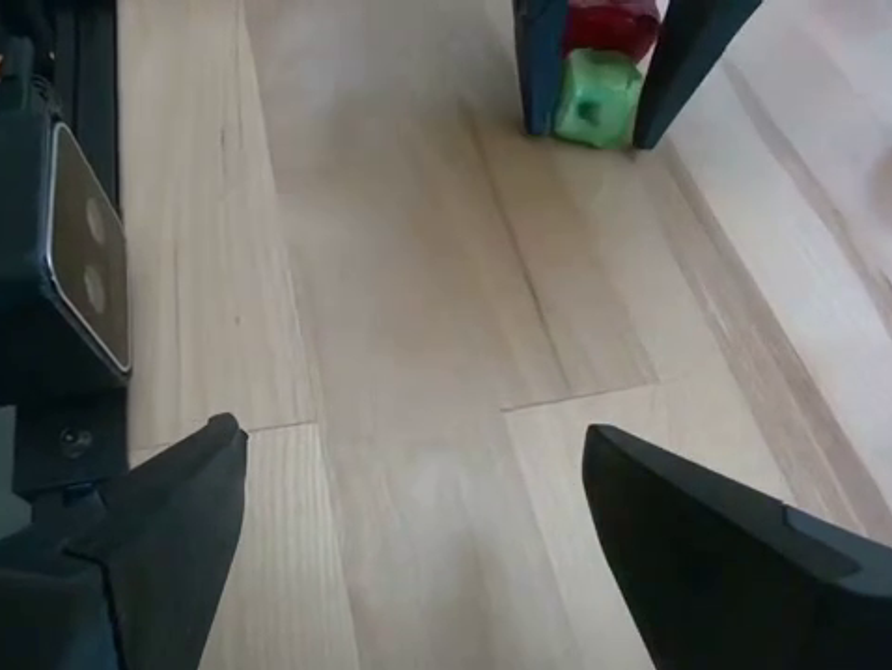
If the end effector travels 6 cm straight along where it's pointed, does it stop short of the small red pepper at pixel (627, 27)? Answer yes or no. Yes
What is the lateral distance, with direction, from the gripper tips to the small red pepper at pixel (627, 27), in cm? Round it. Right 8 cm
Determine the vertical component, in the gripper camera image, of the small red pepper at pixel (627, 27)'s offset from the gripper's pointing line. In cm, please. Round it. Up 8 cm
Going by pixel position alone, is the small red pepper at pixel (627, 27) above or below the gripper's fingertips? Above
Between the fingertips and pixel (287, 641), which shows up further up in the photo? The fingertips
